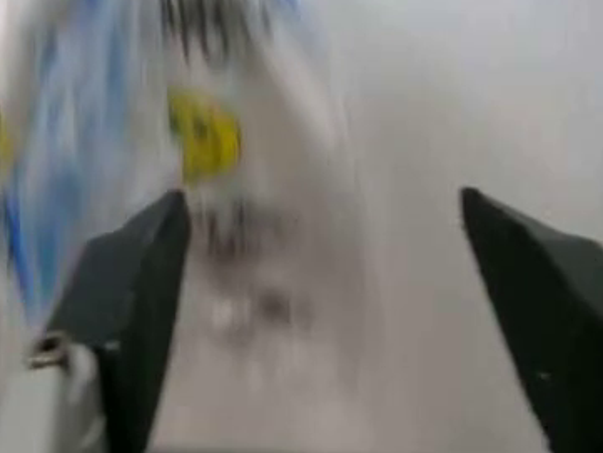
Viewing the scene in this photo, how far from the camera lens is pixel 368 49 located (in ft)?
1.51

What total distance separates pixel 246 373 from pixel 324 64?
29.3 centimetres

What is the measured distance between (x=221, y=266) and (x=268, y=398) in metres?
0.15

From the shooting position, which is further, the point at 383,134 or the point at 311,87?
the point at 383,134

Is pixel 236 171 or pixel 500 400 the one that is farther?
pixel 500 400

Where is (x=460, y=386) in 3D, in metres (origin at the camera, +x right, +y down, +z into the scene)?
(0.163, 0.125, 0.575)

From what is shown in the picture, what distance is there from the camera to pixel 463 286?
532mm

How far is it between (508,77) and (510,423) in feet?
0.93

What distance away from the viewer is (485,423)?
589 mm

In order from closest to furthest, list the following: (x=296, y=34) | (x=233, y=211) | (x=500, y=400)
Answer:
1. (x=296, y=34)
2. (x=233, y=211)
3. (x=500, y=400)

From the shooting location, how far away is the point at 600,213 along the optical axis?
1.623ft

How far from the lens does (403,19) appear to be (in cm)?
44.8

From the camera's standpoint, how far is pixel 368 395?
0.59 metres

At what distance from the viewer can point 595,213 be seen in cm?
49.5

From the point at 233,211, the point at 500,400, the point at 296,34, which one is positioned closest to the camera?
the point at 296,34

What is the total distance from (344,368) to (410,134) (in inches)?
6.42

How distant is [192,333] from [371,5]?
0.987ft

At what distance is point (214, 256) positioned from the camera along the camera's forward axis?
19.88 inches

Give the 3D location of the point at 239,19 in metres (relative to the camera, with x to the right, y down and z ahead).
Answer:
(-0.048, -0.119, 0.412)

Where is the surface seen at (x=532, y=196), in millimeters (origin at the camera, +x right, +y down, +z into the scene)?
(203, -20, 493)

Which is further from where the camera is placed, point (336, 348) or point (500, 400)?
point (500, 400)

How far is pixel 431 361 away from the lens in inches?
22.30

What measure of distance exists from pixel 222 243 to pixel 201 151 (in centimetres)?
6.8
